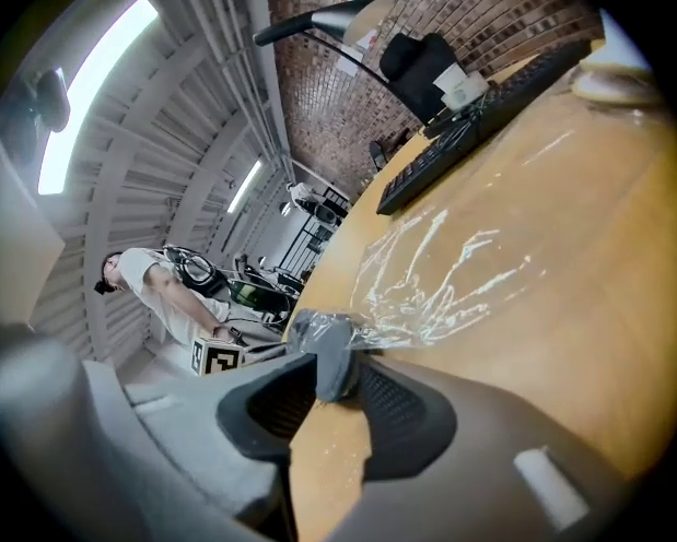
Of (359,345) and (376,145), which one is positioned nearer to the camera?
(359,345)

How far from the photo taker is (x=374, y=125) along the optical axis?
64.35 inches

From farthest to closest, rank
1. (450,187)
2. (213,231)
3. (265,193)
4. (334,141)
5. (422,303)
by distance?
(265,193) → (213,231) → (334,141) → (450,187) → (422,303)

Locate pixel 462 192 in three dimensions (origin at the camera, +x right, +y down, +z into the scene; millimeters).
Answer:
(131, -83, 143)

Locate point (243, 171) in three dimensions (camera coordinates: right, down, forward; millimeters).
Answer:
(-2305, -2451, 3347)

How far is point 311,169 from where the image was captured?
13.622 feet

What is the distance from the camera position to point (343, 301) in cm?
26.6

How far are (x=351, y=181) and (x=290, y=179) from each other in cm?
194.3

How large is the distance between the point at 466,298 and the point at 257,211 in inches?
202.21

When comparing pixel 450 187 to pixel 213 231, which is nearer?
pixel 450 187

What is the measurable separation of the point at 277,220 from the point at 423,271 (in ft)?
16.147

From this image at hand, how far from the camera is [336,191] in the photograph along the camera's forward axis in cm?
450.9

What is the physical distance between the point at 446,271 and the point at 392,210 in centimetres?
15.9

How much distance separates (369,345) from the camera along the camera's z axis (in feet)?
0.466

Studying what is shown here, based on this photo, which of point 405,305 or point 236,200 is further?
point 236,200

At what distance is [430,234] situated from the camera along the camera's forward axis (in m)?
0.163

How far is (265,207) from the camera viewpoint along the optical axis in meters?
4.333

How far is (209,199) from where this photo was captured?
2.746 m

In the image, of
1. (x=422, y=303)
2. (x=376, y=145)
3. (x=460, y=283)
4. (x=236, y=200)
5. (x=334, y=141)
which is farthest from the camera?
(x=236, y=200)

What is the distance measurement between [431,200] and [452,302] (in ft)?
0.483

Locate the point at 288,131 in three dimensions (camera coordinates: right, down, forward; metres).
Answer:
(-1.046, -2.941, 2.803)

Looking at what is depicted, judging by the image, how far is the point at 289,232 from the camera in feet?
15.168

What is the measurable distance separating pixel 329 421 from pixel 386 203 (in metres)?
0.294
